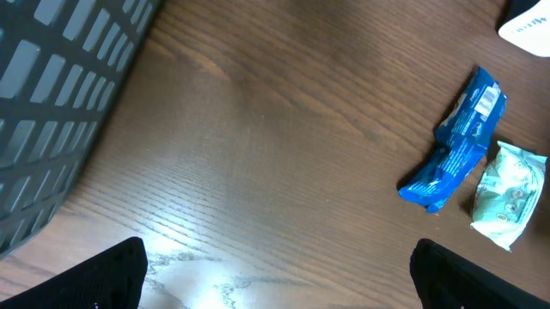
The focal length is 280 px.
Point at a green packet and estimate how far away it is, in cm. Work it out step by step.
Pixel: (509, 192)
Endpoints: (488, 237), (526, 151)
Apparent size = sqrt((526 - 488)^2 + (237 - 151)^2) = 94 px
Actual size ≈ 11.3 cm
Distance from the camera = focal length * actual size / apparent size = 280 * 11.3 / 94 = 33.7 cm
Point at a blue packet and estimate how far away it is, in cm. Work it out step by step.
Pixel: (465, 131)
Endpoints: (418, 202), (499, 86)
Apparent size = sqrt((499 - 418)^2 + (202 - 86)^2) = 141 px
Actual size ≈ 16.0 cm
Distance from the camera = focal length * actual size / apparent size = 280 * 16.0 / 141 = 31.8 cm
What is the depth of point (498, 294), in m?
0.061
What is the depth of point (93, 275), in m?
0.072
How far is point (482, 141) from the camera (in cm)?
30.2
